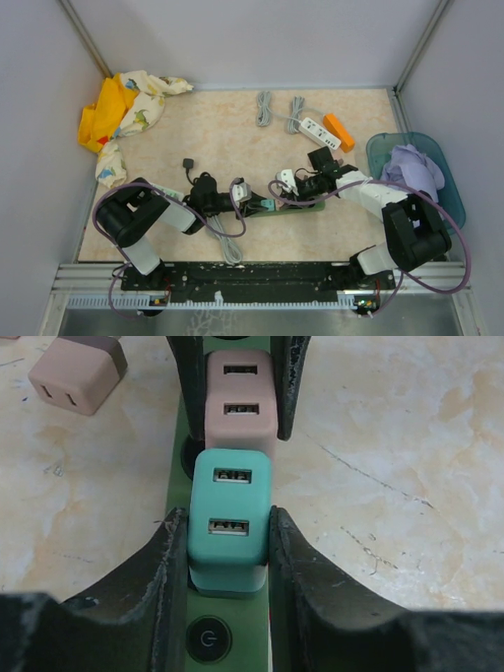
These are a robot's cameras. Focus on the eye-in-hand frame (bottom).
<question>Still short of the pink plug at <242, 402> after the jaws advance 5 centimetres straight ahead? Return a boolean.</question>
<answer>false</answer>
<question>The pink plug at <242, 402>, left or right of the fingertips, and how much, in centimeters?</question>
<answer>right by 0.4</answer>
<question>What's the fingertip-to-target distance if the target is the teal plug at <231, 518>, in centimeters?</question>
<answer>1.3</answer>
